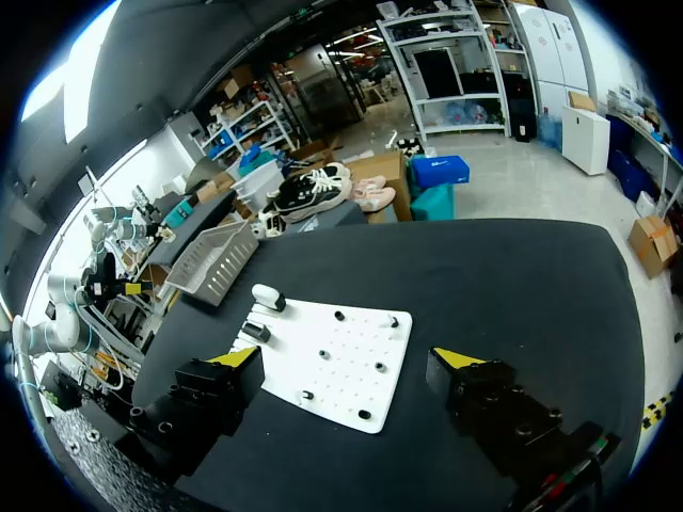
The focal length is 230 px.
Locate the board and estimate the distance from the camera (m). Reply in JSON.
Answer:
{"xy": [352, 357], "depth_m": 0.270}

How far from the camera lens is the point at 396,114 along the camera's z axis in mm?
3768

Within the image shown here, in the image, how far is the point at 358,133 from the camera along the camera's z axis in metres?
3.65

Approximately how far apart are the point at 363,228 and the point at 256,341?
0.30 meters

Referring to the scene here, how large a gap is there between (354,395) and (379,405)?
0.03 meters

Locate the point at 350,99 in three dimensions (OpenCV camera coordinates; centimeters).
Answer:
(9.5, -364.4, 388.7)

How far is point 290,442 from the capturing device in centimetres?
22.2

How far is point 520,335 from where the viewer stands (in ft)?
0.66

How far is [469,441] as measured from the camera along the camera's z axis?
0.15m

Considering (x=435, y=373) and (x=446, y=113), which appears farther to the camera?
(x=446, y=113)

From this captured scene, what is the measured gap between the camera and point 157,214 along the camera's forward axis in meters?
1.48

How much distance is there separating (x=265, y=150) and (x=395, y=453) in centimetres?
306.7

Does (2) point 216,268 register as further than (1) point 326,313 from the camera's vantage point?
Yes

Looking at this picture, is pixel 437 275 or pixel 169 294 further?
pixel 169 294

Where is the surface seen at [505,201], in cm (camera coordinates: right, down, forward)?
(119.1, -50.1, 132.7)

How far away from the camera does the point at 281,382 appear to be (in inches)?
11.12

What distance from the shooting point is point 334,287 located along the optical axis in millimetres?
376

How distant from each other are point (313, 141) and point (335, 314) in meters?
3.90
